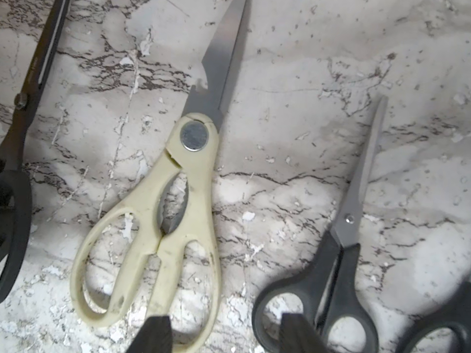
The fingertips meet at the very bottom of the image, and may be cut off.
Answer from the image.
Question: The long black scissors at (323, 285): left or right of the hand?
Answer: right

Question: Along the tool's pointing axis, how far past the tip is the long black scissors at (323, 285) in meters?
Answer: 0.060

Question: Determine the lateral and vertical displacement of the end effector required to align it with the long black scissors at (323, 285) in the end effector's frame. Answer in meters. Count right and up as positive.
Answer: (0.054, -0.045)

